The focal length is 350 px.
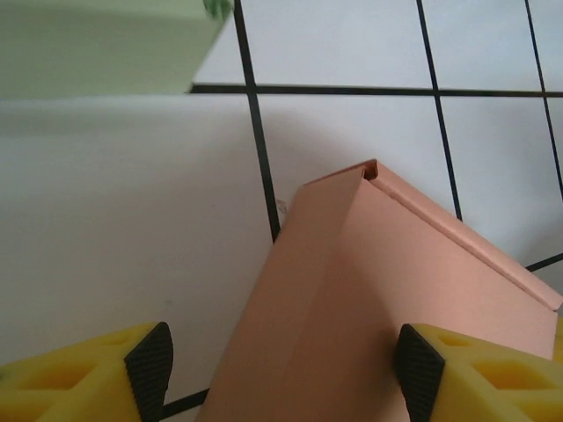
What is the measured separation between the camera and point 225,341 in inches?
4.52

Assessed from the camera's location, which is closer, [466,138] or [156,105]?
[156,105]

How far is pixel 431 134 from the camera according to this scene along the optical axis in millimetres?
168

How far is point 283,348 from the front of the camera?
0.087 meters

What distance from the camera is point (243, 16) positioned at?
0.129 metres

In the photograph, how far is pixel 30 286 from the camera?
3.66 inches

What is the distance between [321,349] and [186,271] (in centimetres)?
5.0

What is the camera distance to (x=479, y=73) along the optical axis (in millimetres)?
189

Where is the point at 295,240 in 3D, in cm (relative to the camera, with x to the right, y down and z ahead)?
(0.5, 0.9, 11.4)

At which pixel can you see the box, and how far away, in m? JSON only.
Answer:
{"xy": [378, 280], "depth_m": 0.095}

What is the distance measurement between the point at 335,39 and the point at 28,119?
117 millimetres

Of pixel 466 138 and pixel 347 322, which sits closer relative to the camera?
pixel 347 322

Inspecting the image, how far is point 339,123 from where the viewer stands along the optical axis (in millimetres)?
144

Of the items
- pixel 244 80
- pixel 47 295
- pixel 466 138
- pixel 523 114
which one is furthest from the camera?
pixel 523 114

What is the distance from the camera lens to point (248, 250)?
0.398ft

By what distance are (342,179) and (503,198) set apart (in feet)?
0.432

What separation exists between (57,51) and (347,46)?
0.369 ft

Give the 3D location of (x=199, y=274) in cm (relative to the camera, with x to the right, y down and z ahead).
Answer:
(-2.6, 2.0, 11.3)
